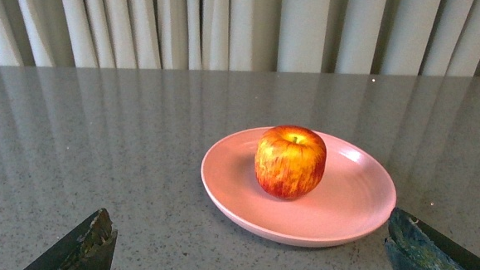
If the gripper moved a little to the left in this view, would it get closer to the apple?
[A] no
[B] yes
A
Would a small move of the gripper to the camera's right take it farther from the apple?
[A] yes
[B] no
B
